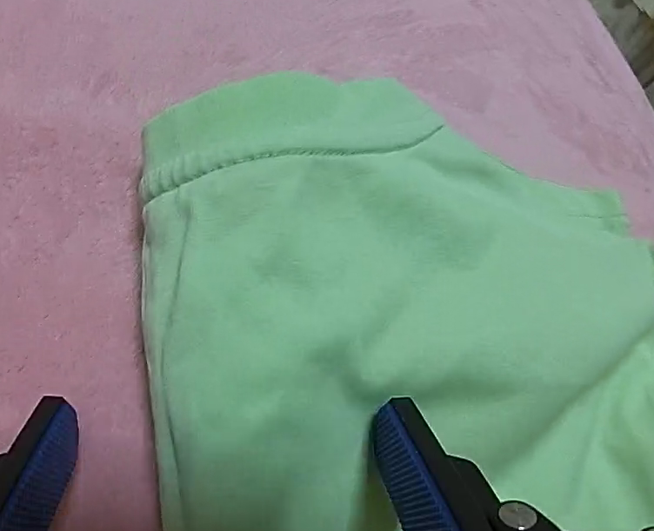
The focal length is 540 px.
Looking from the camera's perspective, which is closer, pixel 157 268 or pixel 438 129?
pixel 157 268

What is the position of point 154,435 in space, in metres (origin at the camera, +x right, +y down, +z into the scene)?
(-0.037, 0.038, 0.109)

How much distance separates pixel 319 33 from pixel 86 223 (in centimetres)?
12.6

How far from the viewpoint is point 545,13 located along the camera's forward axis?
31.9 cm

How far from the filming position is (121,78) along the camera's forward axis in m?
0.149

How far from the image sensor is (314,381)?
12.2 centimetres

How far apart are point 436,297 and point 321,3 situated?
5.51 inches

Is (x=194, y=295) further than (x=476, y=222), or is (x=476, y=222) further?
(x=476, y=222)

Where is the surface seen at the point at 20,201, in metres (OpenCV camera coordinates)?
(-0.076, -0.017, 0.118)

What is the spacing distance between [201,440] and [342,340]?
0.136 ft

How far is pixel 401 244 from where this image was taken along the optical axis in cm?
15.1

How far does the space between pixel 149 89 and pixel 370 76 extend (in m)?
0.087

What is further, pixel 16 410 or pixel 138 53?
pixel 138 53

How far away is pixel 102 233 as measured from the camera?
4.89 inches

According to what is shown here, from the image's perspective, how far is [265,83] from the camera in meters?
0.155

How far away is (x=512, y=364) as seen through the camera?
15.1 cm

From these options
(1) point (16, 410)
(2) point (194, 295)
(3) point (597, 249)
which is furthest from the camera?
(3) point (597, 249)

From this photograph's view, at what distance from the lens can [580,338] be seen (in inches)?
6.77

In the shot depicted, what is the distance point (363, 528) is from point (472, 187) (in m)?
0.112

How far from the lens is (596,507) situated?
0.153 meters

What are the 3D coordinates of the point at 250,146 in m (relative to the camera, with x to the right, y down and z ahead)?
(-0.020, -0.032, 0.141)

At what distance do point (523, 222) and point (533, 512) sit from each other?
120 mm

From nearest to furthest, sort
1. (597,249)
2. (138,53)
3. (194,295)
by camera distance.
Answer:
(194,295) < (138,53) < (597,249)
